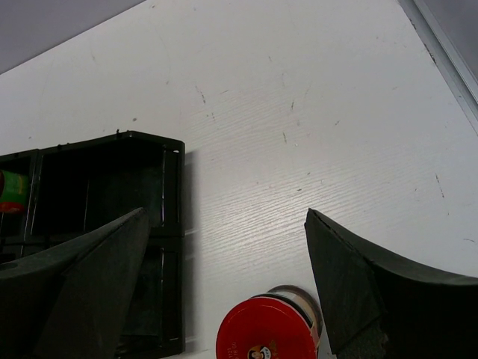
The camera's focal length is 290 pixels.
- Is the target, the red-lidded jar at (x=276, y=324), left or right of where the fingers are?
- Right.
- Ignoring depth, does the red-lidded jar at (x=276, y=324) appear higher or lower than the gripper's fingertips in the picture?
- Lower.
